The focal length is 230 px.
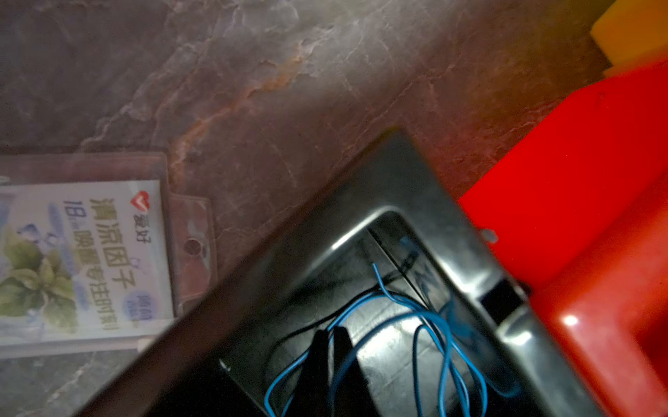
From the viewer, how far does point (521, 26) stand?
116 millimetres

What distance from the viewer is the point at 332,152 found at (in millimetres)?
116

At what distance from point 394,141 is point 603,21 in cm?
16.0

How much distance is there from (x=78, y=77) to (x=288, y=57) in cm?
9.5

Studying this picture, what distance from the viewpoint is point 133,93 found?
0.108 metres

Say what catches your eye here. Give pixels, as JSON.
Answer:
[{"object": "thin blue cables", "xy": [430, 318]}]

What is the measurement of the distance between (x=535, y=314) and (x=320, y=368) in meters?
0.060

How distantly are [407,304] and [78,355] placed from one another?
0.542 ft

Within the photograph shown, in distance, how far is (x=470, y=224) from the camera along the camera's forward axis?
0.042 m

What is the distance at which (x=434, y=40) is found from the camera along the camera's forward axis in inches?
4.49

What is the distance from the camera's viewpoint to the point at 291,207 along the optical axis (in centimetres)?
11.7

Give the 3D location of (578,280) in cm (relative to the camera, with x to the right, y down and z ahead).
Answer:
(4.6, 1.3, 4.4)

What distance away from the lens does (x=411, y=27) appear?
11.3 cm

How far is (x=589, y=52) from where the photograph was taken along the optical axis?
0.119 m

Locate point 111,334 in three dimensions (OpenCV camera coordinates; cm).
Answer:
(-10.7, 5.8, 11.4)
